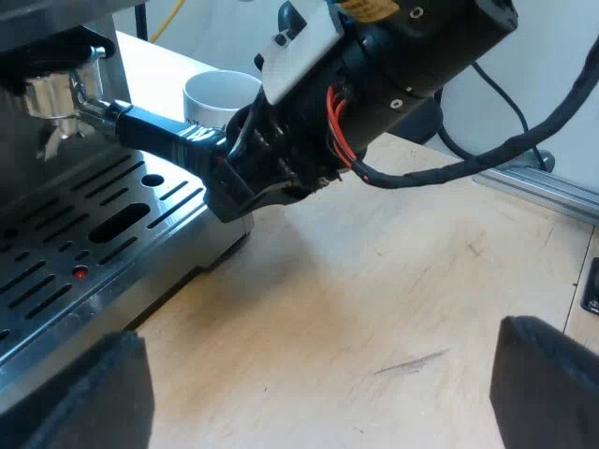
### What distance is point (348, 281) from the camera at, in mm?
About 497 mm.

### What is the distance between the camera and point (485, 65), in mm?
About 1362 mm.

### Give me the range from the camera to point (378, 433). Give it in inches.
About 15.3 in.

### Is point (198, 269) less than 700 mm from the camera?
Yes.

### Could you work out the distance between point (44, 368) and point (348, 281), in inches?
About 9.8 in.

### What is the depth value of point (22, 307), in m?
About 0.365 m.

